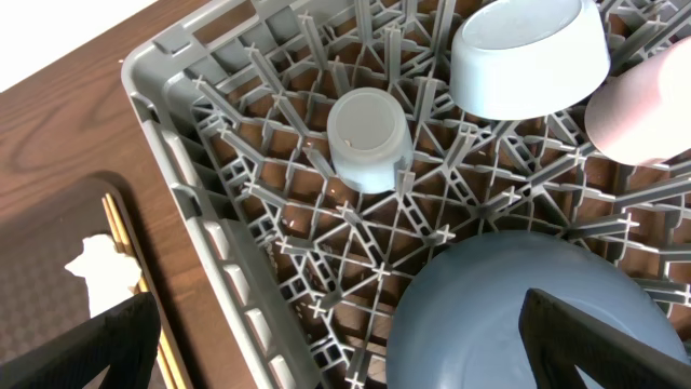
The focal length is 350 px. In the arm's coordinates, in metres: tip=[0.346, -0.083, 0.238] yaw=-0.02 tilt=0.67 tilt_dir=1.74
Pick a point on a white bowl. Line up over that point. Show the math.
White bowl: pixel (529, 50)
Where the gripper would land: (380, 289)
Error right in the picture ≈ 0.107 m
Error up in the picture ≈ 0.158 m
Picture right, in the arm's axes = (cos(yaw), sin(yaw)) = (cos(-0.02), sin(-0.02)) = (1.000, -0.020)
Picture up, in the arm's axes = (-sin(yaw), cos(yaw)) = (0.020, 1.000)
Move = error right * picture right + error up * picture up = 0.107 * (1.000, -0.020) + 0.158 * (0.020, 1.000) = (0.110, 0.156) m
New position = tip + move = (0.346, -0.083) + (0.110, 0.156) = (0.456, 0.073) m
Distance to move = sqrt(0.110^2 + 0.156^2) = 0.191 m
Lined up already (within 0.02 m)? 0.191 >= 0.02, so no
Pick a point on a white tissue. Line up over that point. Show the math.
White tissue: pixel (109, 269)
Where the gripper would land: (380, 289)
Error right in the picture ≈ -0.277 m
Error up in the picture ≈ 0.015 m
Picture right, in the arm's axes = (cos(yaw), sin(yaw)) = (cos(-0.02), sin(-0.02)) = (1.000, -0.020)
Picture up, in the arm's axes = (-sin(yaw), cos(yaw)) = (0.020, 1.000)
Move = error right * picture right + error up * picture up = -0.277 * (1.000, -0.020) + 0.015 * (0.020, 1.000) = (-0.277, 0.021) m
New position = tip + move = (0.346, -0.083) + (-0.277, 0.021) = (0.069, -0.062) m
Distance to move = sqrt((-0.277)^2 + 0.021^2) = 0.278 m
Lined up already (within 0.02 m)? 0.278 >= 0.02, so no
